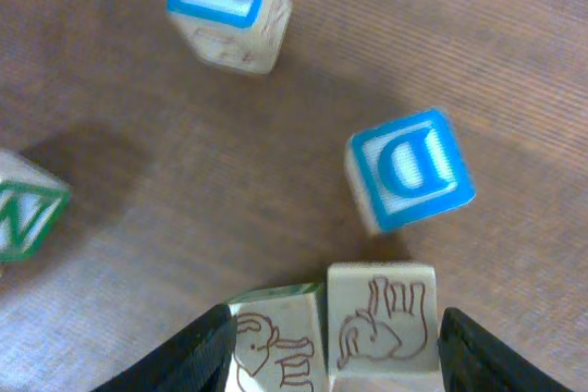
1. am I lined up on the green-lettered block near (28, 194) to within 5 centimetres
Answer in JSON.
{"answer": false}
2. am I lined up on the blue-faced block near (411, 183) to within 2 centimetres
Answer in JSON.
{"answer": false}
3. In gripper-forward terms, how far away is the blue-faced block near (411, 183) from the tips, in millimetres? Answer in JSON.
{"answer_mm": 24}
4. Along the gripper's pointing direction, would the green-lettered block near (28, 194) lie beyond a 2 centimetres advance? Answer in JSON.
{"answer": true}
